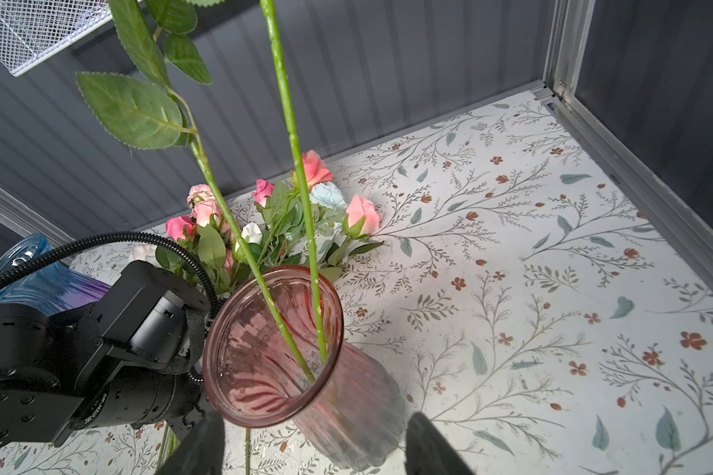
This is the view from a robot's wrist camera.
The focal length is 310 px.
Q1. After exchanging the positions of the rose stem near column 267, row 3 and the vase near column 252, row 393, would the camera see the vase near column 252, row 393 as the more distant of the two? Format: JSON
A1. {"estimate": "no"}

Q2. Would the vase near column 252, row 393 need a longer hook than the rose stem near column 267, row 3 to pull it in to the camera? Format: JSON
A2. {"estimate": "yes"}

